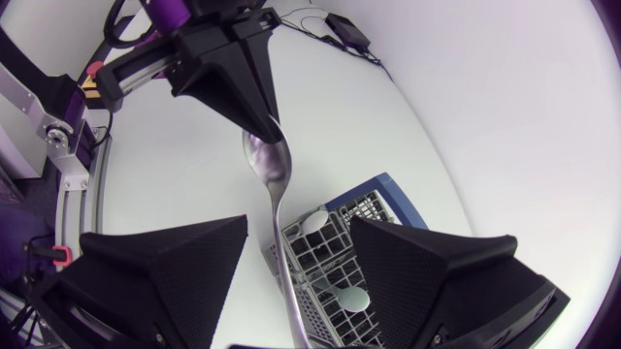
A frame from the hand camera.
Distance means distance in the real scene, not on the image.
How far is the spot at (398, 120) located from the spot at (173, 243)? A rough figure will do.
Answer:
Around 700 mm
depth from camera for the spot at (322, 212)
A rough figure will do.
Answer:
Around 214 mm
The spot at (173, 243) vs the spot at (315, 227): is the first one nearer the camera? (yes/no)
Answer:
Yes
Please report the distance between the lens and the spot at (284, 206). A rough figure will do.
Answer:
Around 360 mm
